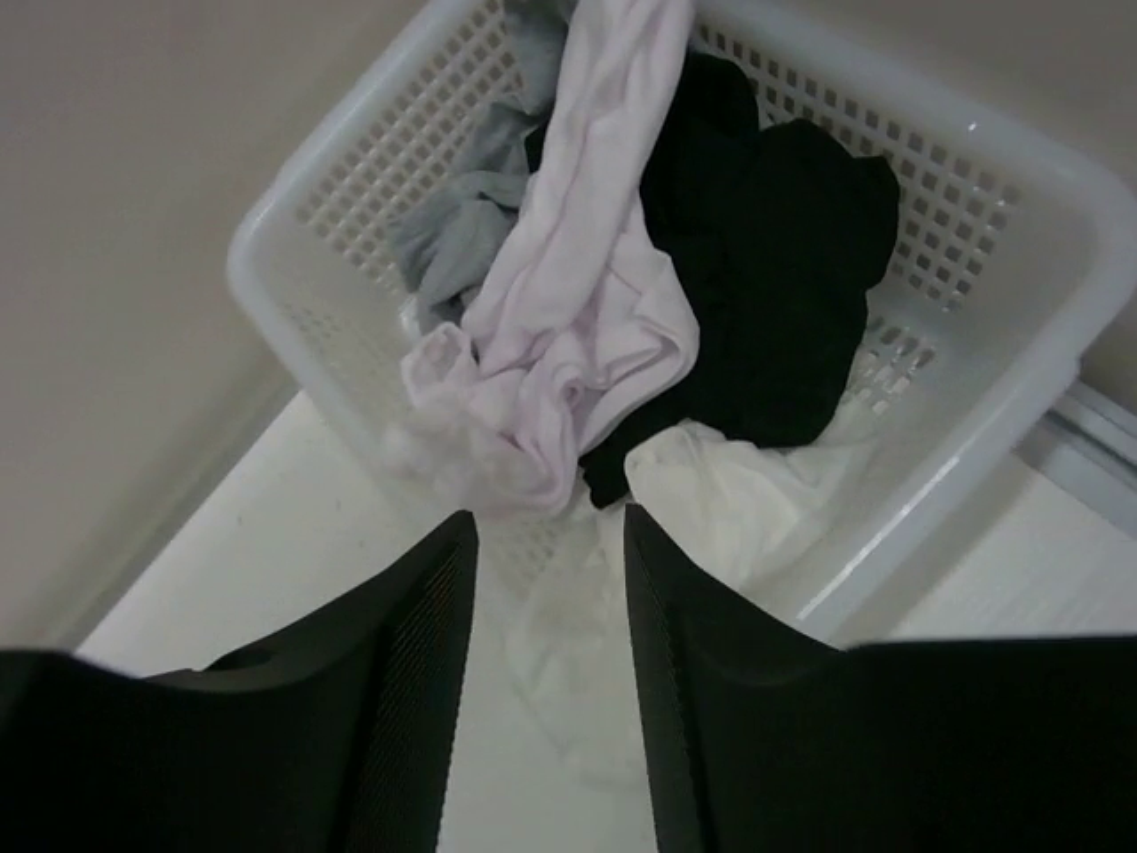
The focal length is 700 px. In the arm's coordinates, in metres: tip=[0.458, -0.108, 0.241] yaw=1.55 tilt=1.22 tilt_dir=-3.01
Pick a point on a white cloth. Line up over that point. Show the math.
White cloth: pixel (743, 507)
Where the gripper would land: (738, 600)
Error right in the picture ≈ 0.018 m
Error up in the picture ≈ 0.029 m
Picture right, in the arm's axes = (cos(yaw), sin(yaw)) = (cos(1.55), sin(1.55)) = (0.021, 1.000)
Picture up, in the arm's axes = (-sin(yaw), cos(yaw)) = (-1.000, 0.021)
Move = error right × picture right + error up × picture up = 0.018 × (0.021, 1.000) + 0.029 × (-1.000, 0.021) = (-0.029, 0.019) m
Goal = tip + move = (0.458, -0.108) + (-0.029, 0.019) = (0.429, -0.089) m
Distance to move = √((-0.029)² + 0.019²) = 0.035 m
Already lined up (within 0.02 m)? 0.035 ≥ 0.02, so no
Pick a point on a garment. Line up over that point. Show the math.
Garment: pixel (578, 327)
Where the gripper would land: (738, 600)
Error right in the picture ≈ -0.055 m
Error up in the picture ≈ 0.127 m
Picture right, in the arm's axes = (cos(yaw), sin(yaw)) = (cos(1.55), sin(1.55)) = (0.021, 1.000)
Picture up, in the arm's axes = (-sin(yaw), cos(yaw)) = (-1.000, 0.021)
Move = error right × picture right + error up × picture up = -0.055 × (0.021, 1.000) + 0.127 × (-1.000, 0.021) = (-0.128, -0.052) m
Goal = tip + move = (0.458, -0.108) + (-0.128, -0.052) = (0.330, -0.160) m
Distance to move = √((-0.128)² + (-0.052)²) = 0.138 m
Already lined up (within 0.02 m)? 0.138 ≥ 0.02, so no
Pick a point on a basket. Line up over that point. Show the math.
Basket: pixel (1013, 267)
Where the gripper would land: (738, 600)
Error right in the picture ≈ 0.128 m
Error up in the picture ≈ 0.114 m
Picture right, in the arm's axes = (cos(yaw), sin(yaw)) = (cos(1.55), sin(1.55)) = (0.021, 1.000)
Picture up, in the arm's axes = (-sin(yaw), cos(yaw)) = (-1.000, 0.021)
Move = error right × picture right + error up × picture up = 0.128 × (0.021, 1.000) + 0.114 × (-1.000, 0.021) = (-0.111, 0.130) m
Goal = tip + move = (0.458, -0.108) + (-0.111, 0.130) = (0.347, 0.022) m
Distance to move = √((-0.111)² + 0.130²) = 0.171 m
Already lined up (within 0.02 m)? 0.171 ≥ 0.02, so no
